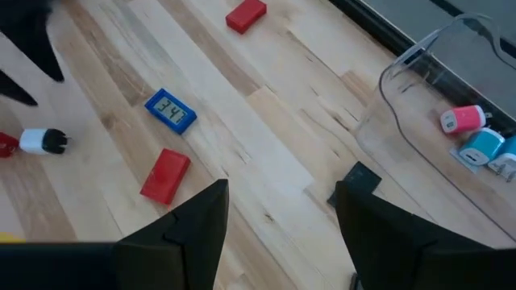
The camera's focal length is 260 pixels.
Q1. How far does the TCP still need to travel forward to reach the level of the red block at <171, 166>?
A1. Roughly 192 mm

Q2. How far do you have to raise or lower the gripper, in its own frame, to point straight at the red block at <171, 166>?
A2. Down by 77 mm

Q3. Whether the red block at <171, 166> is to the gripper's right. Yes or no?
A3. No

